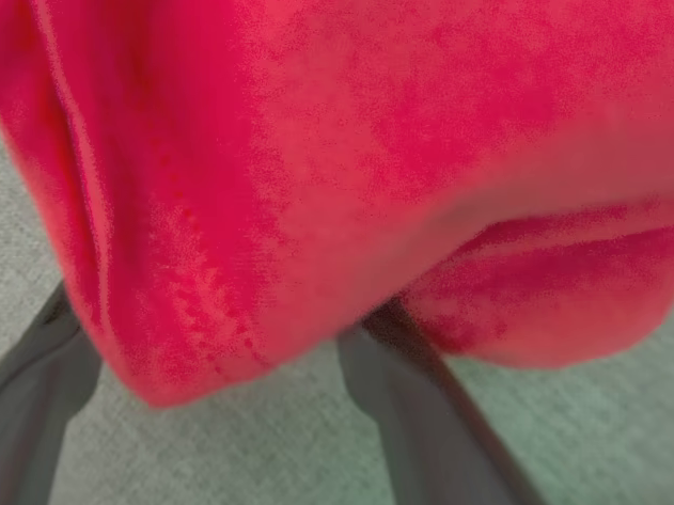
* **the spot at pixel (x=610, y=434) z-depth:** 4 in
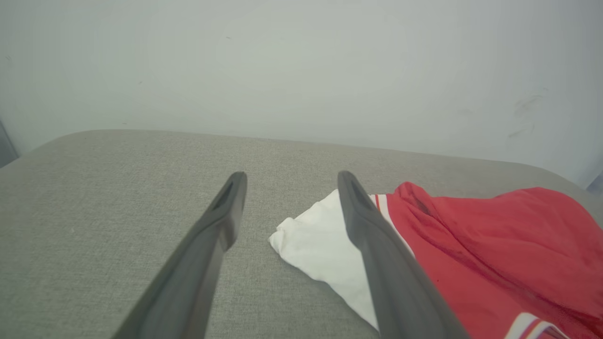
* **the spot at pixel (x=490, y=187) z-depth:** 15 in
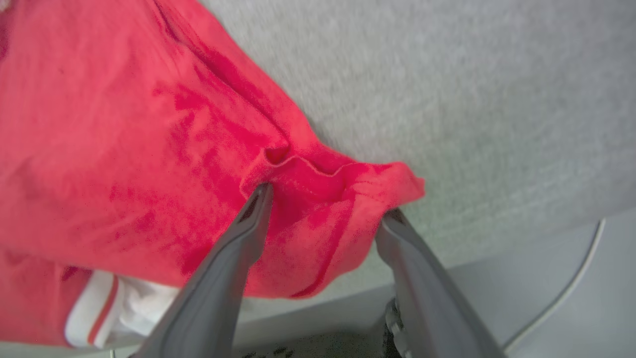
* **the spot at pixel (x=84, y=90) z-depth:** 6 in
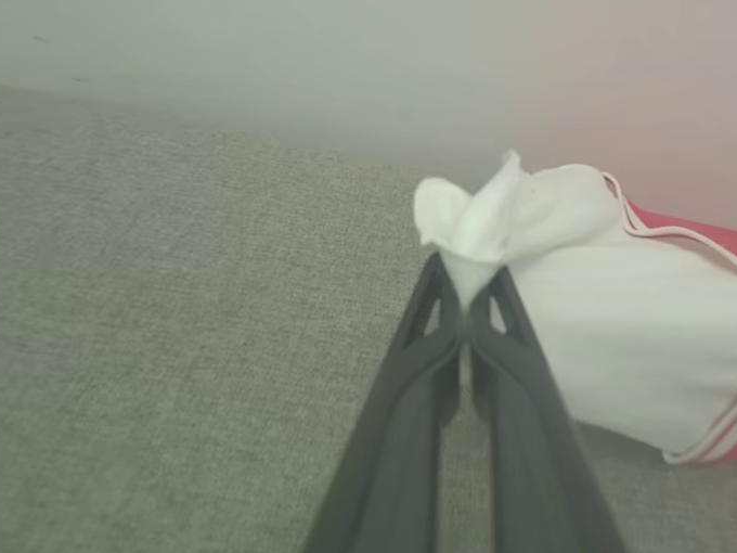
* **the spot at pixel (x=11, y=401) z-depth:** 7 in
